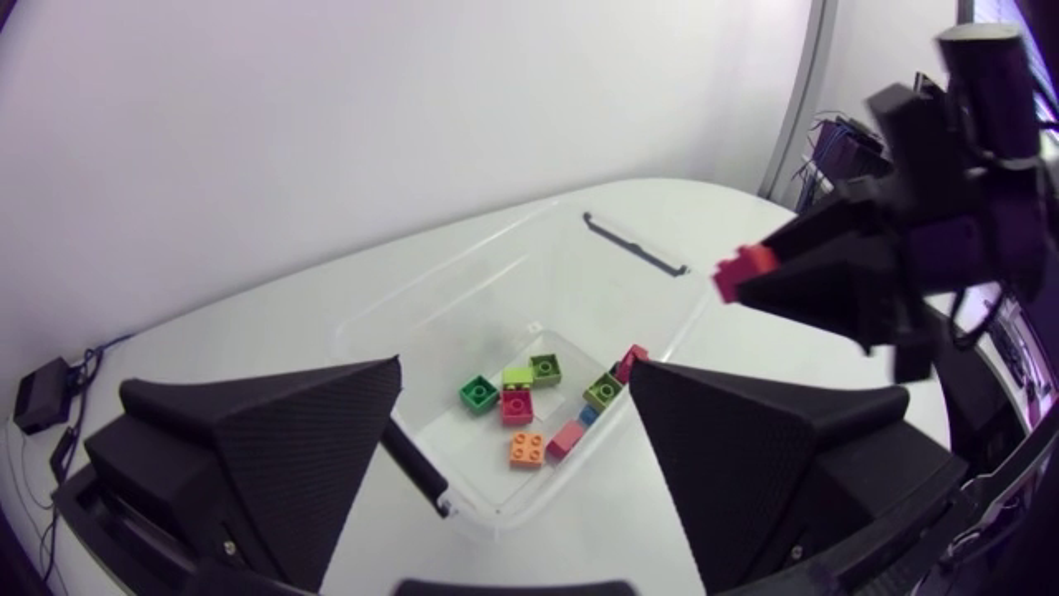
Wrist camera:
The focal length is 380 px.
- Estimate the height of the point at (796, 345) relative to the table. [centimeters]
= 0.0
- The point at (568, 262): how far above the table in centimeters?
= 10.6
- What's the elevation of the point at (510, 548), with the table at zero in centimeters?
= 0.0
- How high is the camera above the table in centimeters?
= 37.8
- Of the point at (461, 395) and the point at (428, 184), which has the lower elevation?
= point at (461, 395)
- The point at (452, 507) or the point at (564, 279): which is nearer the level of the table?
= point at (564, 279)
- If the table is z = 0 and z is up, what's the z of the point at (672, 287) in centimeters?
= 14.9
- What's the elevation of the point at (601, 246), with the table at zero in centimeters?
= 14.5
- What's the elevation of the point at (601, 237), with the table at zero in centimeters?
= 15.4
